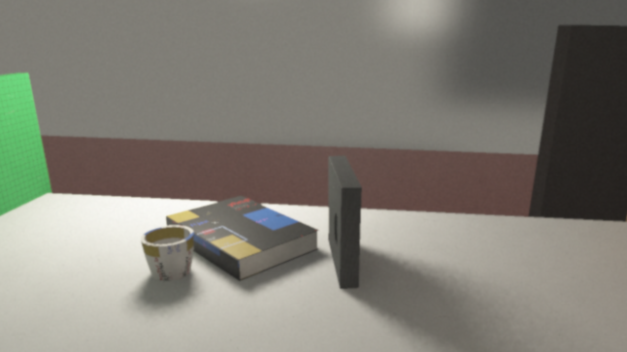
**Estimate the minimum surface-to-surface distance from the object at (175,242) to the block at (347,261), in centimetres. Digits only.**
20

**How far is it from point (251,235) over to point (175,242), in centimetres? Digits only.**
12

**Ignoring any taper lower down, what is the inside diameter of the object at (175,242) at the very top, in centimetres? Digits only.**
6

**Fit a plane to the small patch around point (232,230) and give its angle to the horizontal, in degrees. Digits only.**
0

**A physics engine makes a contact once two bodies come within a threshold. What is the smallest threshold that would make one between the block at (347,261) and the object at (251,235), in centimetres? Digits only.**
2

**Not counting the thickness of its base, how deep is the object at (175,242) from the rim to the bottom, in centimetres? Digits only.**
5

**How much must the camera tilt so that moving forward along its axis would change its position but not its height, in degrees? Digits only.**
17

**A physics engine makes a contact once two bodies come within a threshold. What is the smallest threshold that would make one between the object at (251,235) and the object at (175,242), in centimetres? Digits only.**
2

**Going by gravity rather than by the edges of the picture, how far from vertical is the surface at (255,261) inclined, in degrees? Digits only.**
0

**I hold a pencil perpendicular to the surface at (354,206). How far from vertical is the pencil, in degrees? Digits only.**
90

